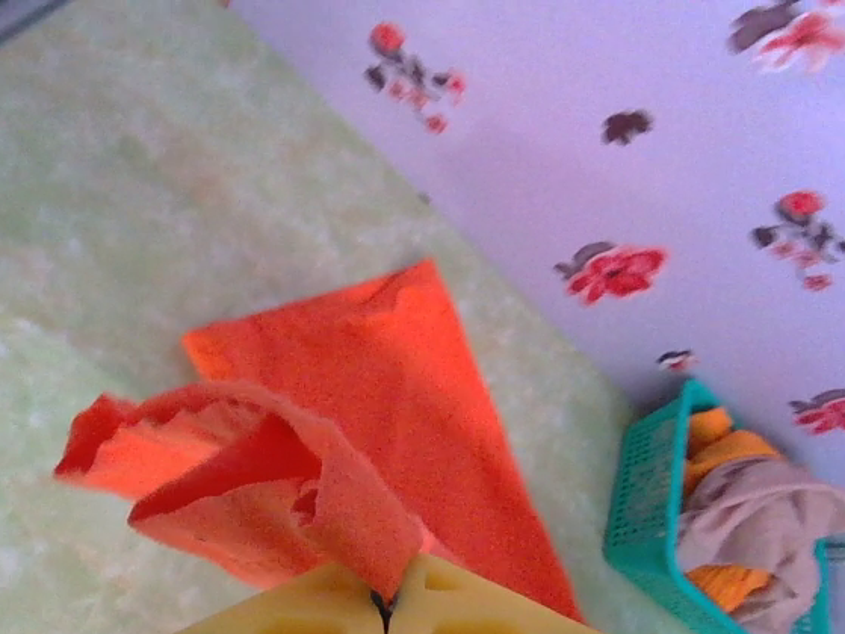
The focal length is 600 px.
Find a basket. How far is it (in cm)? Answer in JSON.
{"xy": [641, 530], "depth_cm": 64.6}
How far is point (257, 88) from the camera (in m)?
0.578
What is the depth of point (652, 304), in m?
0.677
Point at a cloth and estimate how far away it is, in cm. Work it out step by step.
Position in the image: (759, 513)
Opposite edges: (694, 494), (820, 578)
Size in pixels = √((820 - 694)² + (578 - 494)²) = 151 px
Physical size ≈ 16.3 cm
Depth = focal length × physical size / size in pixels = 600 × 16.3 / 151 = 64.8 cm
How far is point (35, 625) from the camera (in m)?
0.358
